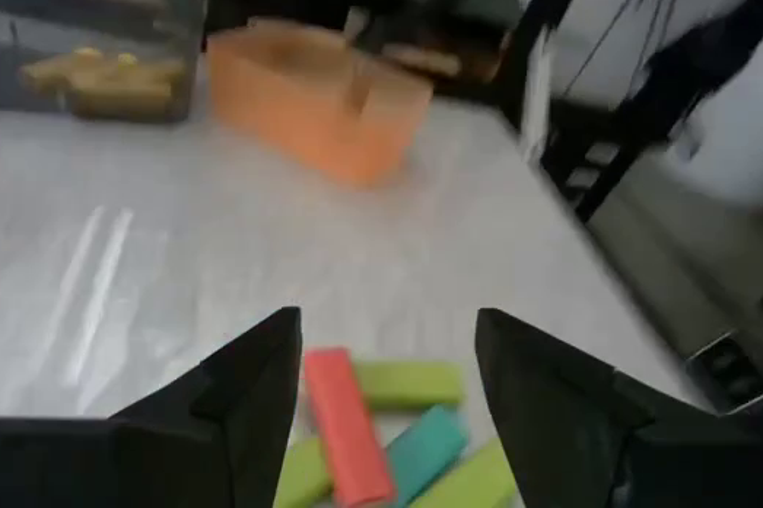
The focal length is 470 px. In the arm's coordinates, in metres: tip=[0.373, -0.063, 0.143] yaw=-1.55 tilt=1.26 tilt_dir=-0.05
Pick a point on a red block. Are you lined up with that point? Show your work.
Red block: pixel (343, 443)
Where the gripper would land if lowered straight down: below the image
Gap right in the image ≈ 0.022 m
Gap up in the image ≈ 0.040 m
Image right, in the arm's axes = (cos(yaw), sin(yaw)) = (cos(-1.55), sin(-1.55)) = (0.021, -1.000)
Image up, in the arm's axes = (-sin(yaw), cos(yaw)) = (1.000, 0.021)
Move = gap right · image right + gap up · image up = 0.022 · (0.021, -1.000) + 0.040 · (1.000, 0.021) = (0.040, -0.021) m
Goal = tip + move = (0.373, -0.063) + (0.040, -0.021) = (0.413, -0.084) m
Length of the move = √(0.040² + (-0.021)²) = 0.045 m
Lined up (within 0.02 m)? 0.045 ≥ 0.02, so no
